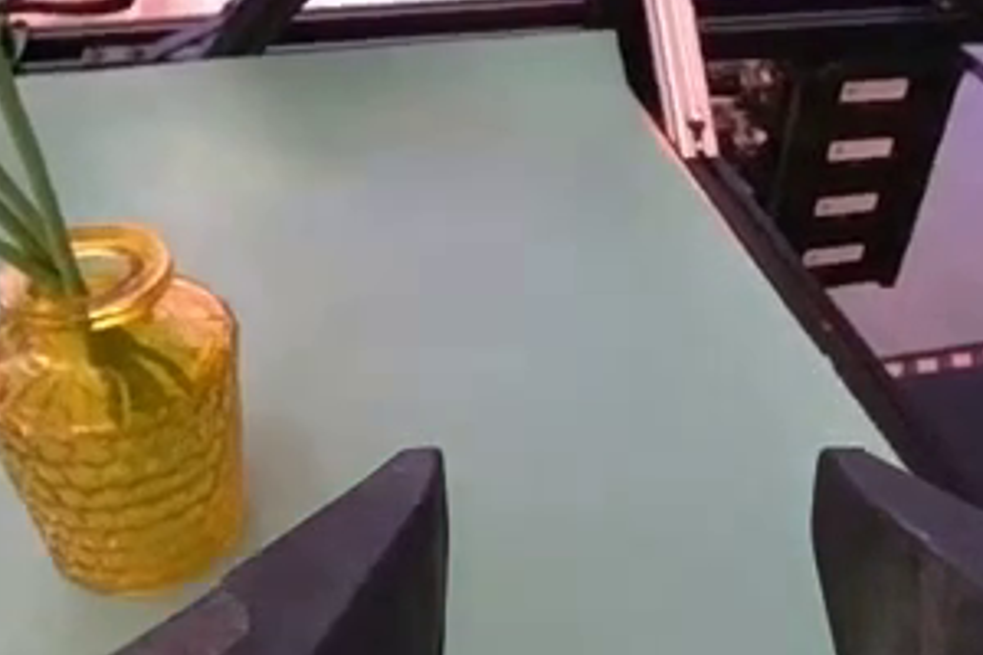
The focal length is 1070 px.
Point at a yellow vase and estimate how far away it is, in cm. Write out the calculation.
Position in the image: (99, 374)
Edges: (9, 470), (234, 350)
Apparent size = √((234 − 9)² + (470 − 350)²) = 255 px
Real size ≈ 6.7 cm
Distance = focal length × real size / apparent size = 1070 × 6.7 / 255 = 28.1 cm
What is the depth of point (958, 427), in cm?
156.5
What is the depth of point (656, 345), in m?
0.418
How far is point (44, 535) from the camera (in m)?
0.309
